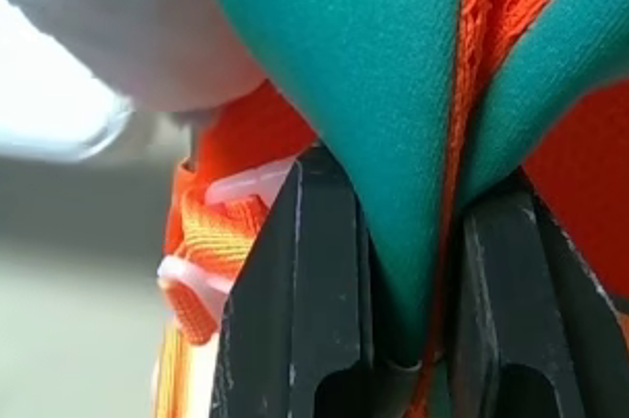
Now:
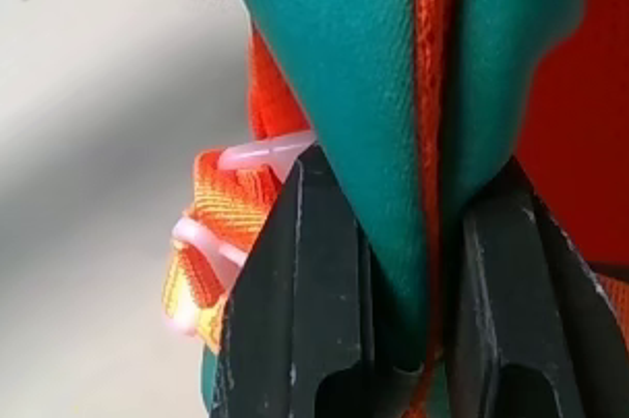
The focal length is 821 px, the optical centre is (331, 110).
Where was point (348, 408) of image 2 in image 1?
on the gripper
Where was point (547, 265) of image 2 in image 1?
on the gripper
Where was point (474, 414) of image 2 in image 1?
on the gripper
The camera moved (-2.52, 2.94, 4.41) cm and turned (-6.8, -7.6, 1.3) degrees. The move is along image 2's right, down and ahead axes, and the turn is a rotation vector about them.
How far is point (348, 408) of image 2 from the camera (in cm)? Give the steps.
In image 1: it moves with the camera, so can't triangulate
Depth ≈ 8.3 cm
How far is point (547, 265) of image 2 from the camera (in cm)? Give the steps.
In image 1: it moves with the camera, so can't triangulate
Depth ≈ 9.2 cm
